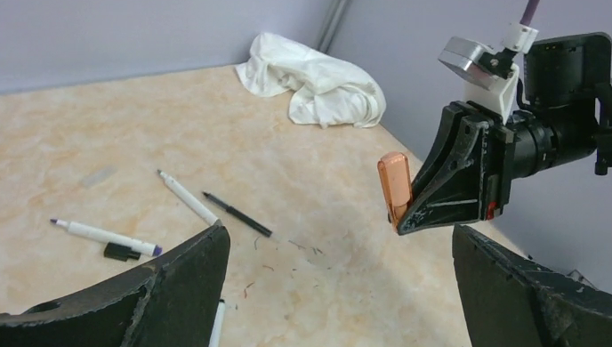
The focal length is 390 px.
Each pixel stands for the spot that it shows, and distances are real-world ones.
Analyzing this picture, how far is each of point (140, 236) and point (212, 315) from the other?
34.8 centimetres

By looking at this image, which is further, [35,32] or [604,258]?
[604,258]

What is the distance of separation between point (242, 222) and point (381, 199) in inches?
9.73

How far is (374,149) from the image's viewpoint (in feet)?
2.40

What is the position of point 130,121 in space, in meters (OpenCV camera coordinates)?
(-0.243, -0.072, 0.560)

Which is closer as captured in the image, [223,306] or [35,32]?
[223,306]

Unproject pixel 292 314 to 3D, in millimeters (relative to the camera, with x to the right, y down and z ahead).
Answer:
(-15, 162, 439)

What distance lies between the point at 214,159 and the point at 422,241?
1.125 feet

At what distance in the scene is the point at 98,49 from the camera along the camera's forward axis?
1.926ft

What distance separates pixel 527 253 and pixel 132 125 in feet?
2.48

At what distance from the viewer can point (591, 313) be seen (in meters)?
0.06

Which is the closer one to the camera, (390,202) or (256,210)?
(390,202)

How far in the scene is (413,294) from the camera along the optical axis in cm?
52.1

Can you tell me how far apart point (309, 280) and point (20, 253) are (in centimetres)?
29.8

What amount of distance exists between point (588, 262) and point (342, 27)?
2.331ft

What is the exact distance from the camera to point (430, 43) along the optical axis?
765mm

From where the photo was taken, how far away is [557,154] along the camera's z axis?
0.33 meters

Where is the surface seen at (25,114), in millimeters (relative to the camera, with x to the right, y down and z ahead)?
(-346, -73, 507)

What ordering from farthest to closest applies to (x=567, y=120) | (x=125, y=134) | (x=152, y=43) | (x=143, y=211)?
(x=152, y=43) → (x=125, y=134) → (x=143, y=211) → (x=567, y=120)

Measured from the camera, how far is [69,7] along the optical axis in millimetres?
523

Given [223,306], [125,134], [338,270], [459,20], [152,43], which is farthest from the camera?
[459,20]

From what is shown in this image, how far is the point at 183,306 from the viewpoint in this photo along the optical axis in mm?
109

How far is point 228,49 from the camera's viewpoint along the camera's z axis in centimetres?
75.5
